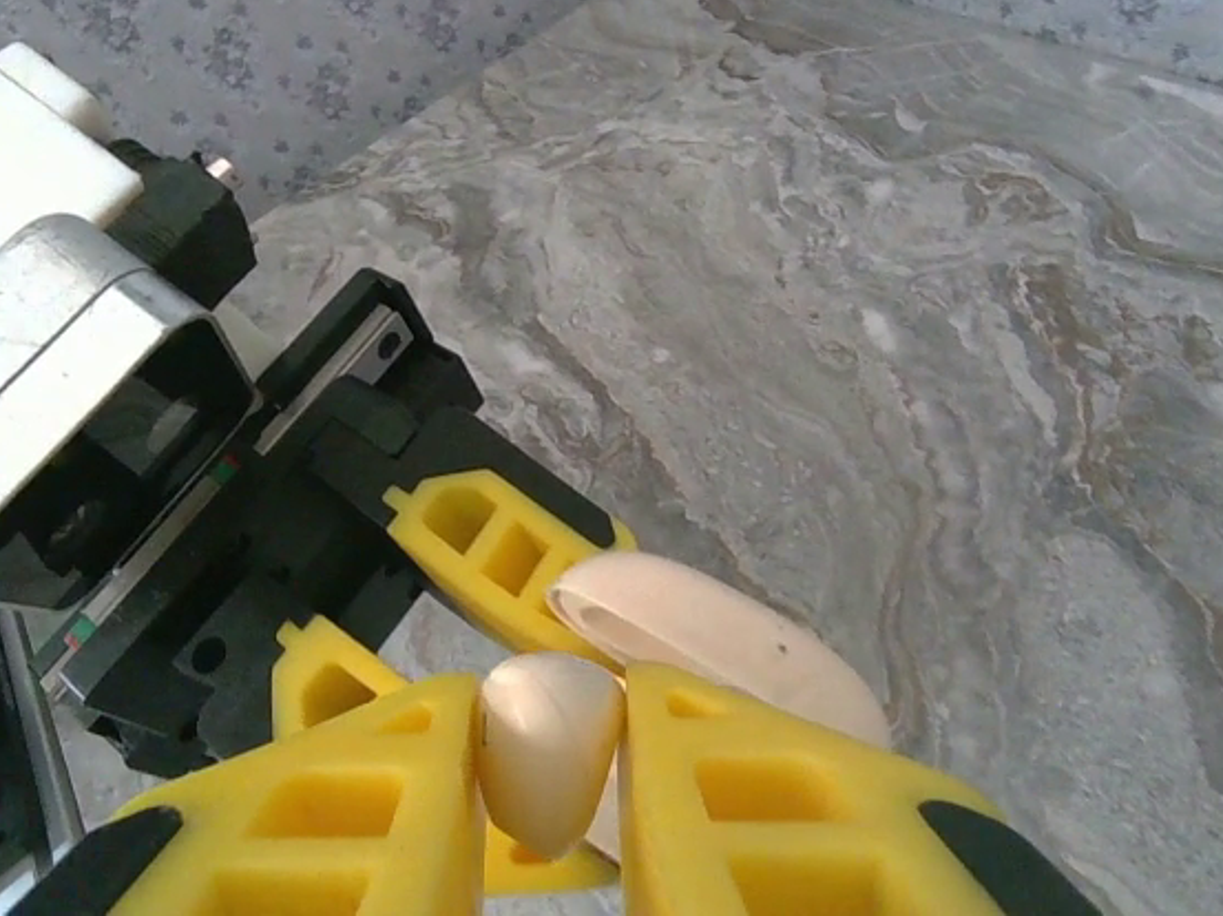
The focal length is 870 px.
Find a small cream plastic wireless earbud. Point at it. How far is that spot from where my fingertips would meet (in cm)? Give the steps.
Where the fingertips would meet: pixel (550, 713), depth ≈ 9.3 cm
Small cream plastic wireless earbud: pixel (553, 706), depth ≈ 7.9 cm
Forward = object depth - fingertip depth = 7.9 - 9.3 = -1.4 cm
Right of the fingertips ≈ 0.0 cm
Down from the fingertips ≈ -0.6 cm
Total distance = sqrt(forward^2 + right^2 + down^2) = sqrt((-1.4)^2 + 0.0^2 + (-0.6)^2) = 1.5 cm
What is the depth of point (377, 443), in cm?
15.2
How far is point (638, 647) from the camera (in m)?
0.125
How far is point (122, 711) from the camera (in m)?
0.144
